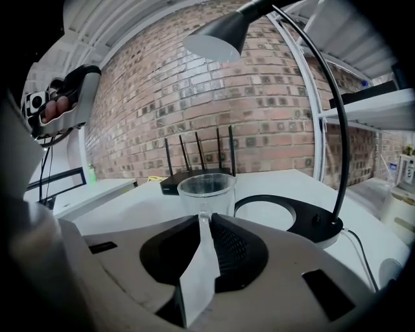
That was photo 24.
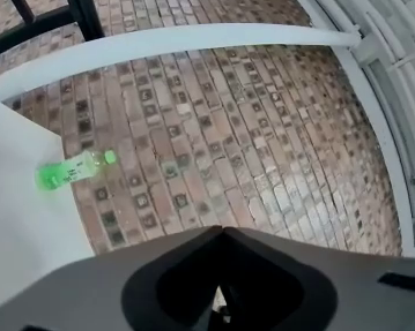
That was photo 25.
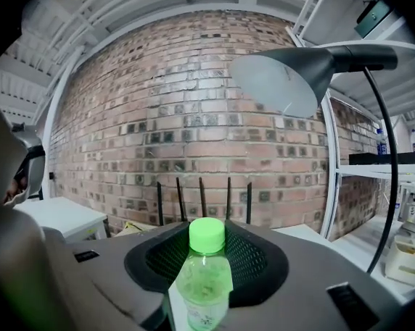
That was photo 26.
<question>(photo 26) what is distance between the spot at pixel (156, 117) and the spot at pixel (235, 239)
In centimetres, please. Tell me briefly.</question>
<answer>About 55.9 cm.</answer>
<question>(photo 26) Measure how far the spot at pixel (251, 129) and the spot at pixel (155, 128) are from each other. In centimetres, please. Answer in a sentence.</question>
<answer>My estimate is 43.2 cm.</answer>
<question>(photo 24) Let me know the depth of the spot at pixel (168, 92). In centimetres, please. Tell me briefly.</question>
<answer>Roughly 49.9 cm from the viewpoint.</answer>
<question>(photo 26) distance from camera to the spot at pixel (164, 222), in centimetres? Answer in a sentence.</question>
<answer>That's 46.3 cm.</answer>
